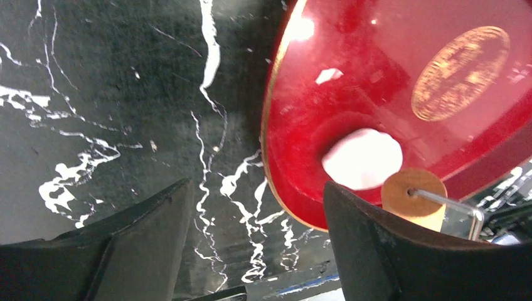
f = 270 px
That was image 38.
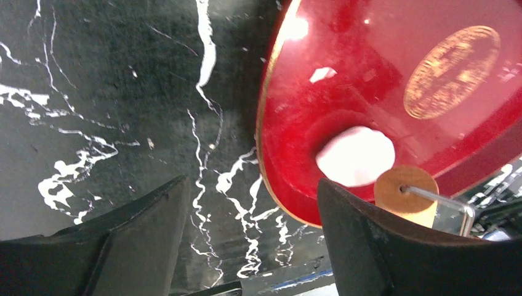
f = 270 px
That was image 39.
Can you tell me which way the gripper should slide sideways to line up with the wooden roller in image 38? right
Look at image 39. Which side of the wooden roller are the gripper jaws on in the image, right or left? left
